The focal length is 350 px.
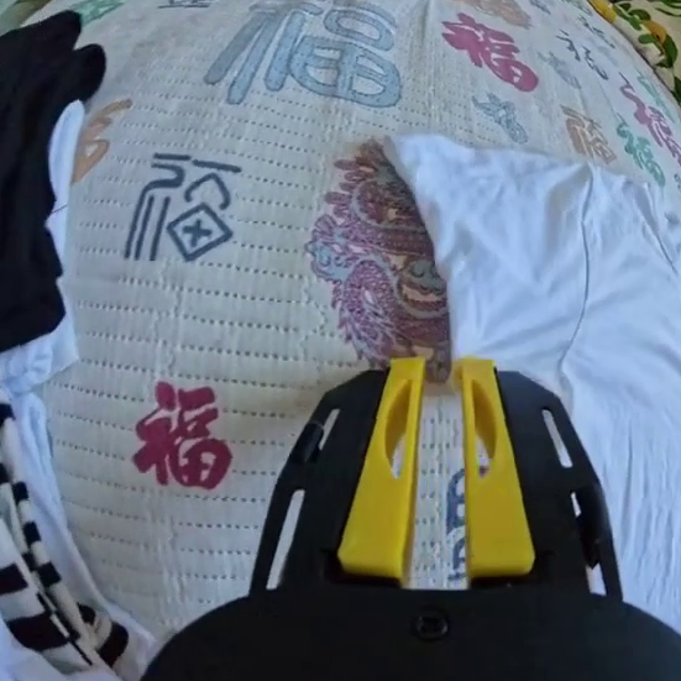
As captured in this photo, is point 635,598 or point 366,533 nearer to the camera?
point 366,533

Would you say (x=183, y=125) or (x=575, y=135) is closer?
(x=183, y=125)

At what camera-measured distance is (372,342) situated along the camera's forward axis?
0.593 ft

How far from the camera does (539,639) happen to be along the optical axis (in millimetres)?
35

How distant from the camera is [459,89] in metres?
0.24

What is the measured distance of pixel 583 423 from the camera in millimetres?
191

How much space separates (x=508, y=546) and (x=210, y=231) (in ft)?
0.61

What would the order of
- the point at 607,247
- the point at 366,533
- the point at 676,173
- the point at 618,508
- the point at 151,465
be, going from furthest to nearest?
the point at 676,173
the point at 607,247
the point at 618,508
the point at 151,465
the point at 366,533

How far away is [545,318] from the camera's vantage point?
20.7 centimetres

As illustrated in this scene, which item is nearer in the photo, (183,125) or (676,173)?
(183,125)

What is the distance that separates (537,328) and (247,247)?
184mm

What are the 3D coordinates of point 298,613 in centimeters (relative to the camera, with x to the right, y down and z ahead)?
(-1.0, 4.5, 4.9)

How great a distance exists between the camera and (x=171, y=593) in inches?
5.39

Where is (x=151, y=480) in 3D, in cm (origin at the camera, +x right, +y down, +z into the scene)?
(-9.3, 6.2, 14.8)

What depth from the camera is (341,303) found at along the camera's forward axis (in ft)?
0.60

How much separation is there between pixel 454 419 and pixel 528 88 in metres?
0.36

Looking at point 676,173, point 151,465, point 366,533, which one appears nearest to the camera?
point 366,533

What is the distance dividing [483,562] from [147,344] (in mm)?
165

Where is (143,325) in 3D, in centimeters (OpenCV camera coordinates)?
(-9.8, -0.8, 16.1)

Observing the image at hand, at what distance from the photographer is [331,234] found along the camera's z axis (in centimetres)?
18.9

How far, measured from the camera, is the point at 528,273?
8.35 inches

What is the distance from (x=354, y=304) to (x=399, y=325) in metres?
0.03

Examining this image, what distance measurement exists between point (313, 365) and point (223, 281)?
0.06 meters
